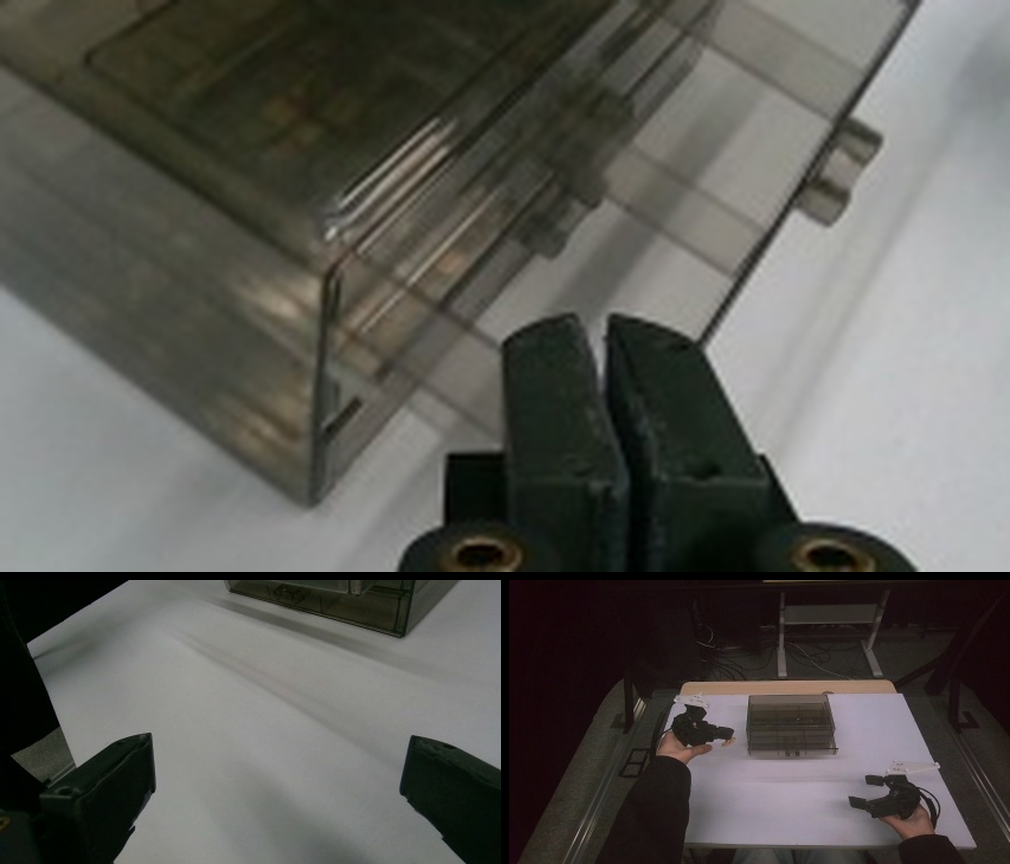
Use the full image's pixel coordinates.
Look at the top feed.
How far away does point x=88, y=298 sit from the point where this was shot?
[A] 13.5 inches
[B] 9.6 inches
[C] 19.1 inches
[B]

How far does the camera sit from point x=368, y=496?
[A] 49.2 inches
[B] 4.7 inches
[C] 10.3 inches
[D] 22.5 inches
[C]

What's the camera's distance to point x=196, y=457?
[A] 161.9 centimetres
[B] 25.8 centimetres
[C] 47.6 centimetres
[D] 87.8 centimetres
[B]

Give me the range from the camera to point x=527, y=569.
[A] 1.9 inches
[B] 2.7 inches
[B]

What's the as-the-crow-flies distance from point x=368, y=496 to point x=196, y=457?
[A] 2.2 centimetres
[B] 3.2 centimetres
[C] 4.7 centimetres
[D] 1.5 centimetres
[C]

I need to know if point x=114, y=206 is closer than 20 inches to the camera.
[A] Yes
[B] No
[A]

